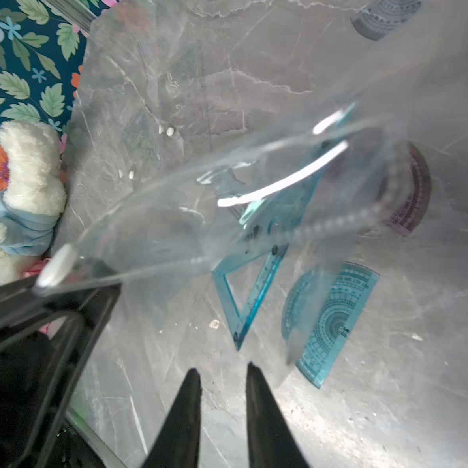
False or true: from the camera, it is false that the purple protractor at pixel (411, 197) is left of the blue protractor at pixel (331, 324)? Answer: true
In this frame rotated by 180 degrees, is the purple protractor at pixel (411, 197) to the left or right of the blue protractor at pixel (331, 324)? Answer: left
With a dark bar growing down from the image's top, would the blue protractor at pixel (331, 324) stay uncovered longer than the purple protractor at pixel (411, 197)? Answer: yes
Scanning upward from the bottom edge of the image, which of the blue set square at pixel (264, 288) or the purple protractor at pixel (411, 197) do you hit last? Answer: the purple protractor
